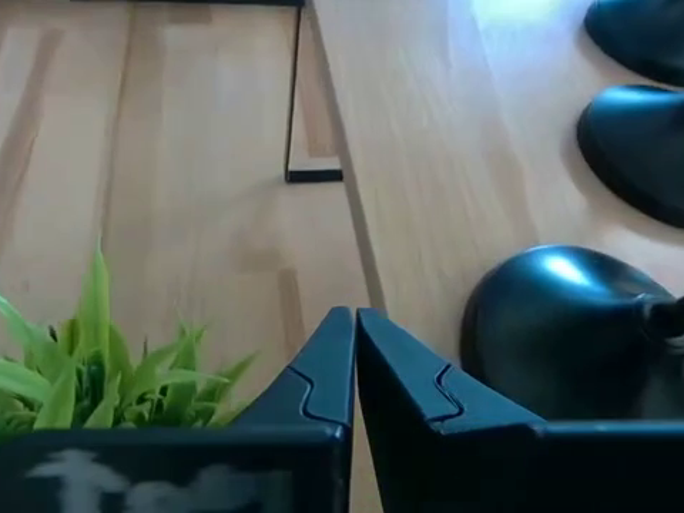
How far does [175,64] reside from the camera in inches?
15.23

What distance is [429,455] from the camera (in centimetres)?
6.2

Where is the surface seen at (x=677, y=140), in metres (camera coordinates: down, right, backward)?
(-0.039, 0.114, -0.162)

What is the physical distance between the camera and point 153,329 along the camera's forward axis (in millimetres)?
262

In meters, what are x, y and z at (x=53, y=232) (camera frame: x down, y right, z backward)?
(-0.015, -0.183, -0.284)

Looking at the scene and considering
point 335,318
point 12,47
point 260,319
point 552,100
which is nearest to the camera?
point 335,318

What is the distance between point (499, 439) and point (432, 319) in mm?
84

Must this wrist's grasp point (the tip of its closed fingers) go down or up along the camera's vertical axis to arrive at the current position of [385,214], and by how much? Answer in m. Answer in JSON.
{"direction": "up", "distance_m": 0.031}

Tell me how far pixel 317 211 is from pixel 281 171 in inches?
1.71

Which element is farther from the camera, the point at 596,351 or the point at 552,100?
the point at 552,100

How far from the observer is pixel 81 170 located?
1.029 feet

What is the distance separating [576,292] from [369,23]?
0.142 m

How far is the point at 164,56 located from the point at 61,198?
166 mm

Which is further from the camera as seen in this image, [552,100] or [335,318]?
[552,100]

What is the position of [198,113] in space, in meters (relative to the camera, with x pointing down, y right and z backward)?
(-0.113, -0.113, -0.361)

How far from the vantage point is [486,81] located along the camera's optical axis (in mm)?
190

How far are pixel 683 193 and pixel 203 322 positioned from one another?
23.2cm

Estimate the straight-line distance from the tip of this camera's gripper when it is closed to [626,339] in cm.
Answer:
6.3

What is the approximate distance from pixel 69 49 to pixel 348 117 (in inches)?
13.29

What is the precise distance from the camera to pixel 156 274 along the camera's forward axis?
28.1 centimetres

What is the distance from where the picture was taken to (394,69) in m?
0.185

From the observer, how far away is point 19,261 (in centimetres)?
27.1

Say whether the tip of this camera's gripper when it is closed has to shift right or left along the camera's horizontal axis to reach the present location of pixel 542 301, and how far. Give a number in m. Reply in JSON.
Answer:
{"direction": "right", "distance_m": 0.047}

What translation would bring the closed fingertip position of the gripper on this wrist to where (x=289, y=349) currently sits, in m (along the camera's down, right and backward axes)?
(0.036, -0.036, -0.160)

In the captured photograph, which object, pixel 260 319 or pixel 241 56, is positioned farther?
pixel 241 56

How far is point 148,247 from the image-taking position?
0.290 meters

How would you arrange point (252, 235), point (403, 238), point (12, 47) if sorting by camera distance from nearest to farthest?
point (403, 238)
point (252, 235)
point (12, 47)
